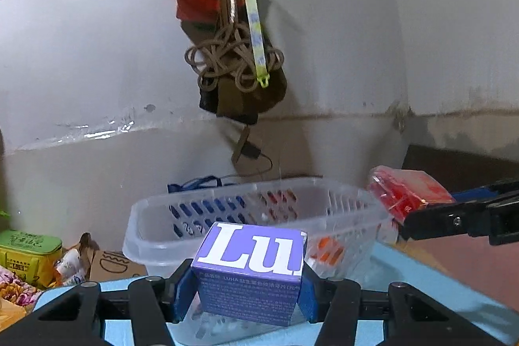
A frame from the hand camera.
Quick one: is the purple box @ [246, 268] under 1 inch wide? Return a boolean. false
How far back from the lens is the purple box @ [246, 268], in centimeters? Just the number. 12.9
